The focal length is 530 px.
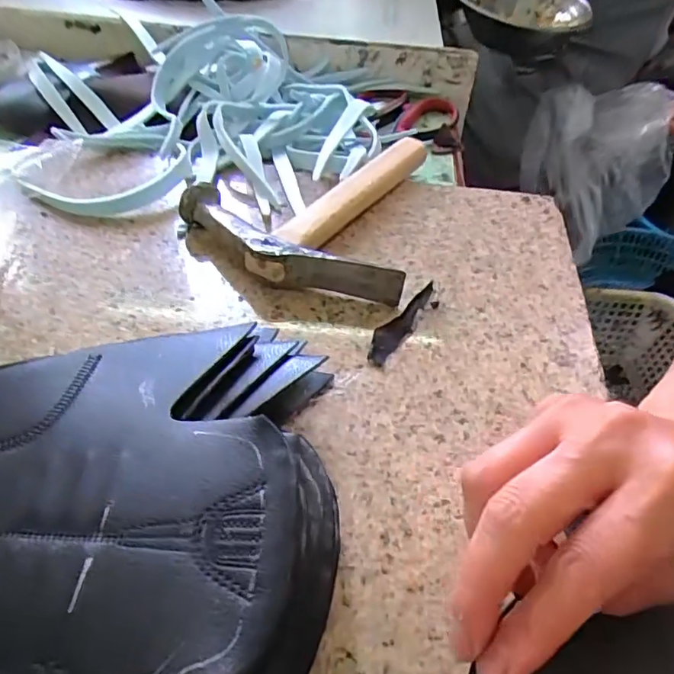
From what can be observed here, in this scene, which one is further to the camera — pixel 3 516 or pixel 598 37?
pixel 598 37

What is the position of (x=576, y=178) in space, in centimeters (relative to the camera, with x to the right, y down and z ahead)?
(38.5, -25.5, 85.8)

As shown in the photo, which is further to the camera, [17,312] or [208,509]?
[17,312]

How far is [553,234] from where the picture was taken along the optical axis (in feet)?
1.173

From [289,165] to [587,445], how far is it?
1.005ft

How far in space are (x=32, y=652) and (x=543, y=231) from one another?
346mm

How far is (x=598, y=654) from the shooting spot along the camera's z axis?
0.159 meters

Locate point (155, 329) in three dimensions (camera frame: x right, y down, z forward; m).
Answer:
(-0.096, -0.004, 0.282)

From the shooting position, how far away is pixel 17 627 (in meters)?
0.152

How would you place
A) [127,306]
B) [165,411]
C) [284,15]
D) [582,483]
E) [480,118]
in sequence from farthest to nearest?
[480,118], [284,15], [127,306], [165,411], [582,483]

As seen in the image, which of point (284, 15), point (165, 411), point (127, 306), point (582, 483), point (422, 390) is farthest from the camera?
point (284, 15)

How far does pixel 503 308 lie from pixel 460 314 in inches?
1.07

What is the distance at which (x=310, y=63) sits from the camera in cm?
53.7

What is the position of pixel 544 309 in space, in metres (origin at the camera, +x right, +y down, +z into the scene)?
(0.119, -0.016, 0.307)

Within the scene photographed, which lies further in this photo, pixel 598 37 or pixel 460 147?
pixel 598 37

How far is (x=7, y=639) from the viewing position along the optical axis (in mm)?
150

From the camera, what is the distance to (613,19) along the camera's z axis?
917 mm

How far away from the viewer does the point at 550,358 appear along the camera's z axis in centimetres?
28.2

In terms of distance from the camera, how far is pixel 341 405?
25.5 centimetres

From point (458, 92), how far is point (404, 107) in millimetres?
67

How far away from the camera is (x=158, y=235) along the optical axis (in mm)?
337

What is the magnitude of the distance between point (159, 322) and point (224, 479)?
136 mm

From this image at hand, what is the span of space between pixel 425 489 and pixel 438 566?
3.2cm
